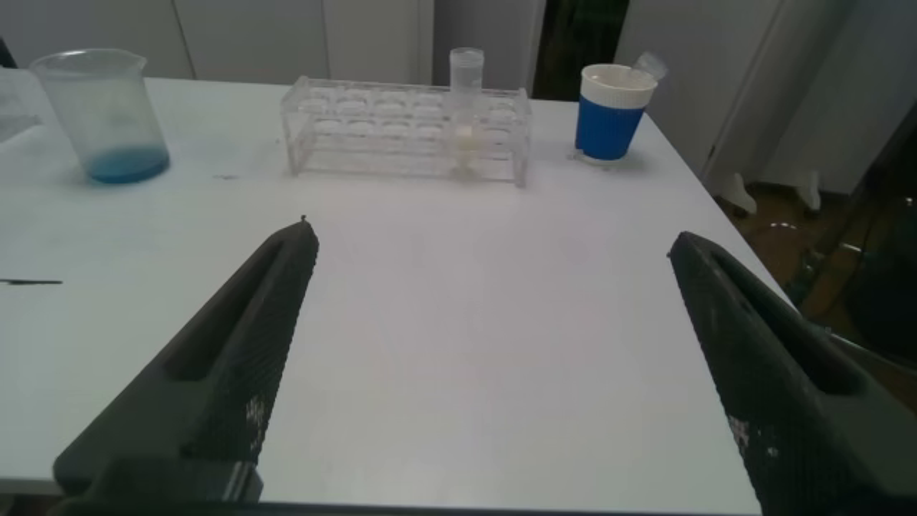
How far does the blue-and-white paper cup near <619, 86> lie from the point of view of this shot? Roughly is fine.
Roughly 50 cm.
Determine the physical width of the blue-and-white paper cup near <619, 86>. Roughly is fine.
Roughly 6 cm.
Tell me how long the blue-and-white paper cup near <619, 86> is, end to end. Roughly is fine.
Roughly 10 cm.
